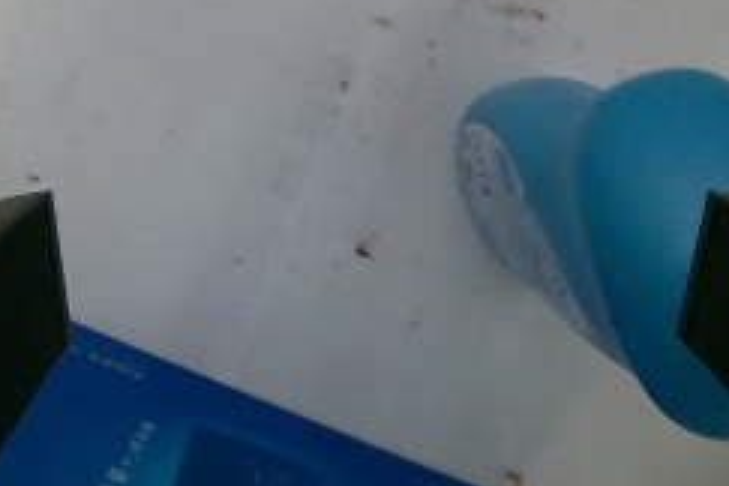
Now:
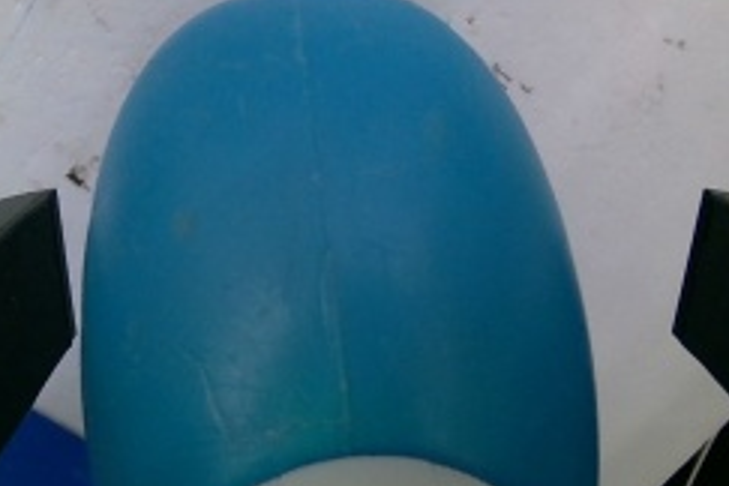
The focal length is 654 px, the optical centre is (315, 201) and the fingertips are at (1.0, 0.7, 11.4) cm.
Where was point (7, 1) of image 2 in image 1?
[297, 140]
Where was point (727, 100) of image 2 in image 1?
out of view
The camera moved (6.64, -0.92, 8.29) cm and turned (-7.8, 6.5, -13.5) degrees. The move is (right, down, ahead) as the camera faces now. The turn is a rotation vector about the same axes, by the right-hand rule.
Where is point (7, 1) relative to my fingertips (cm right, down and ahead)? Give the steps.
Match in image 1: (297, 140)
Lens distortion: small
Without the rotation = (297, 140) rotated by (7.8, -6.5, 13.5) degrees = (247, 37)
Parallax in x = 247 - 7 = 240 px
Pixels from centre = 247 - 315 = -68 px
Depth = (focal length * move right - pixels from centre * move ahead) / parallax = (654 * 6.64 - (-68) * 8.29) / 240 = (4342.56 - (-563.72)) / 240 = 4906.28 / 240 = 20.4 cm
Right of the camera = (x - centre x) * depth / focal length = (7 - 315) * 20.4 / 654 = -9.6 cm
Down from the camera = (y - centre y) * depth / focal length = (1 - 201) * 20.4 / 654 = -6.2 cm
Offset = (right, down, depth) - fingertips = (-9.6, -6.2, 20.4) - (1.0, 0.7, 11.4) = (-10.6, -6.9, 9.0) cm
Would the fingertips close on that exact spot? no
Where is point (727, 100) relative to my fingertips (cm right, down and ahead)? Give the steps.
Match in image 1: out of view, so can't triangulate
Depth: about 21.9 cm
Right of the camera = (x - centre x) * depth / focal length = (727 - 315) * 21.9 / 654 = 13.8 cm
Down from the camera = (y - centre y) * depth / focal length = (100 - 201) * 21.9 / 654 = -3.4 cm
Offset = (right, down, depth) - fingertips = (13.8, -3.4, 21.9) - (1.0, 0.7, 11.4) = (12.8, -4.1, 10.5) cm
Would the fingertips close on that exact spot? no
